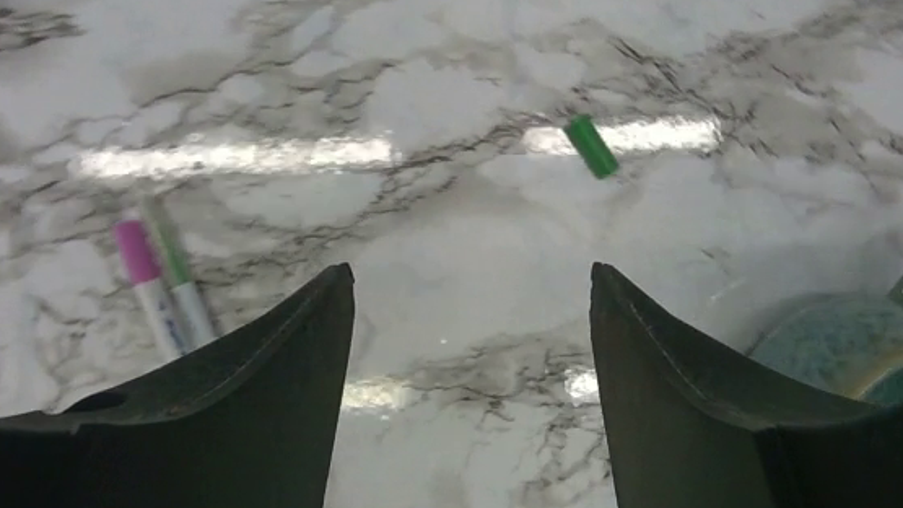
### Suppose the pink pen @ (140, 266) leans over sideways onto the teal mug. Which side of the pink pen @ (140, 266) should be propped, left or right, camera's view?
right

### In image pixel coordinates, with x growing rightward, does the pink pen @ (140, 266) have a smaller x value than the teal mug?
yes

### From the camera's view, the space between the green-tipped white marker pen @ (173, 259) and the green cap @ (581, 132) lies on which side of the green cap @ (581, 132), left or right?
left

